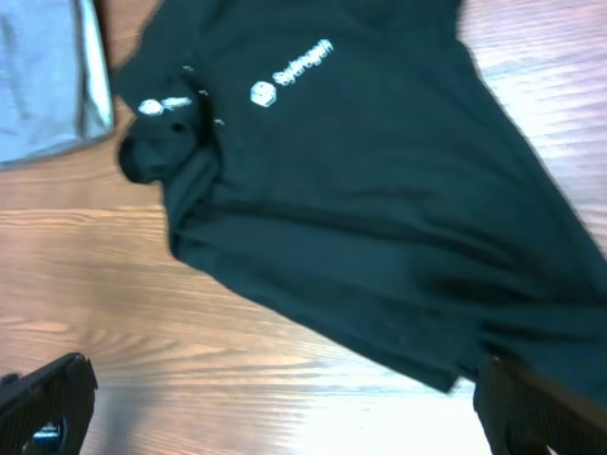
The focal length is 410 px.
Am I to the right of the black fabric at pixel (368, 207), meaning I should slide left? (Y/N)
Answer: N
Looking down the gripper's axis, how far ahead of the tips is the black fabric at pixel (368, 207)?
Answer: approx. 29.4 centimeters
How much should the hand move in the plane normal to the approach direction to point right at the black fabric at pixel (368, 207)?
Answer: 7.8 centimeters to the right, 7.6 centimeters down
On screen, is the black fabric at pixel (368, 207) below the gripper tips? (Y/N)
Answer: N
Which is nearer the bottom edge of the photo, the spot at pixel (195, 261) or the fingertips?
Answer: the fingertips
